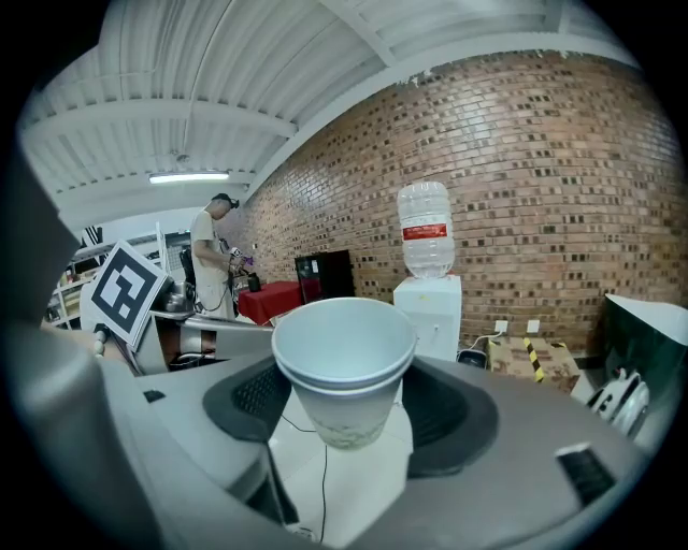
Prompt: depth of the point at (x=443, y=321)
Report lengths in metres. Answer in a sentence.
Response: The point at (x=443, y=321) appears at a camera distance of 0.606 metres.

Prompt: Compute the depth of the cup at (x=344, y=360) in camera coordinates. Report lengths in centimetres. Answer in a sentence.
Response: The cup at (x=344, y=360) is at a depth of 9.7 centimetres.

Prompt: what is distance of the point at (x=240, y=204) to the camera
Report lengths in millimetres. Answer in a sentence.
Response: The camera sees the point at (x=240, y=204) at a depth of 3117 millimetres.

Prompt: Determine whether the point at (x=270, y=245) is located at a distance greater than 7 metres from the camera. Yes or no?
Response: no

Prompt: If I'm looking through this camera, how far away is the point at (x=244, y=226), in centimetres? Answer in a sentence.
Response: Measured from the camera, the point at (x=244, y=226) is 331.7 centimetres away.

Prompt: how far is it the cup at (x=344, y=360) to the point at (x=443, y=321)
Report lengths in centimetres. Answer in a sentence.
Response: The direct distance between the cup at (x=344, y=360) and the point at (x=443, y=321) works out to 67.2 centimetres.

